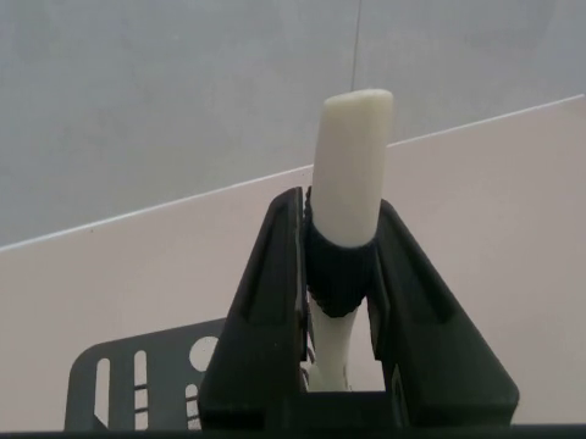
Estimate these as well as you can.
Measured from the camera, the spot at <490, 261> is 476 mm away.
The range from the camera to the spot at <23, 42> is 382 mm.
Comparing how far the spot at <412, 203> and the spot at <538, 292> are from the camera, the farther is the spot at <412, 203>.
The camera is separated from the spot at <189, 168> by 545 mm.
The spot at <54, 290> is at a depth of 429 mm.
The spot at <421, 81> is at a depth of 628 mm.
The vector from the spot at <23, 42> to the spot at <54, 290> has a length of 251 mm.
